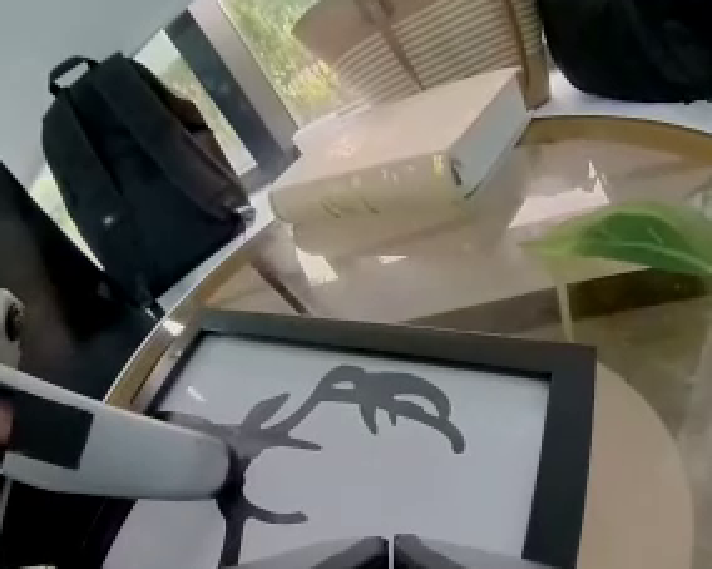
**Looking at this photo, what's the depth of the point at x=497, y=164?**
11.3 inches.

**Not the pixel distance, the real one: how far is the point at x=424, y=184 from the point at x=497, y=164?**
2.7 inches.

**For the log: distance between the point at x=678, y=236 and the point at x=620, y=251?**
1.0 inches.

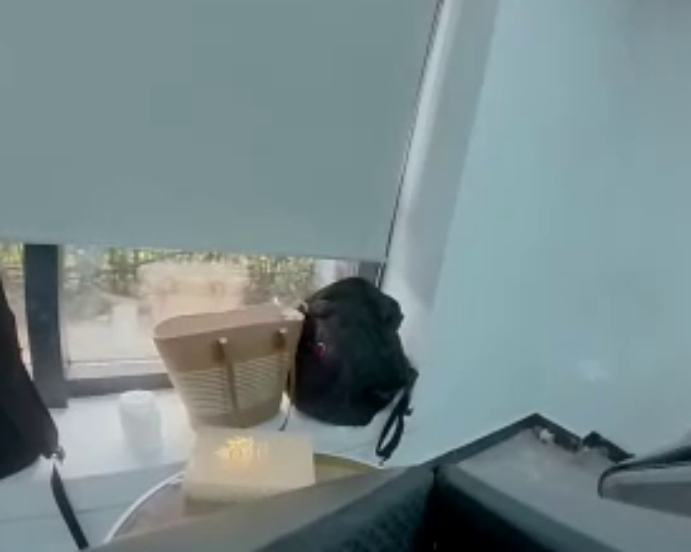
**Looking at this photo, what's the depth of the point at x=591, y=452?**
62.2 inches.

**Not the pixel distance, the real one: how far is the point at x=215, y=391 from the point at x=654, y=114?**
82.2 inches.

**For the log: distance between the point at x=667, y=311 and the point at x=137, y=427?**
77.9 inches.

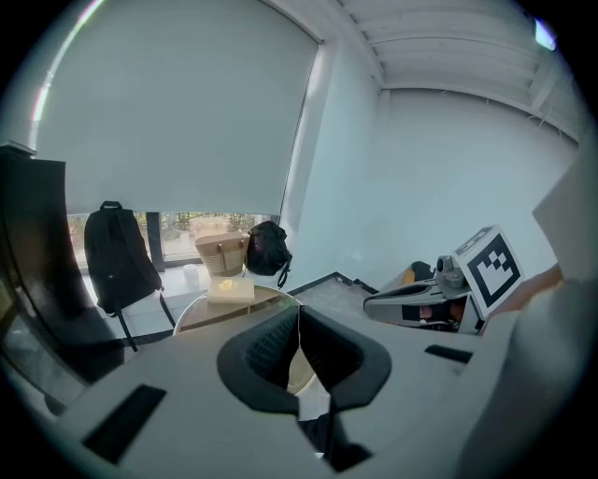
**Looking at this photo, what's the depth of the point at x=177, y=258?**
33.4 inches.

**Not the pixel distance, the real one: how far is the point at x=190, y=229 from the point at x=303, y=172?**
40.5 inches.

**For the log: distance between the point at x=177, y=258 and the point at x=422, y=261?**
93.6 inches.

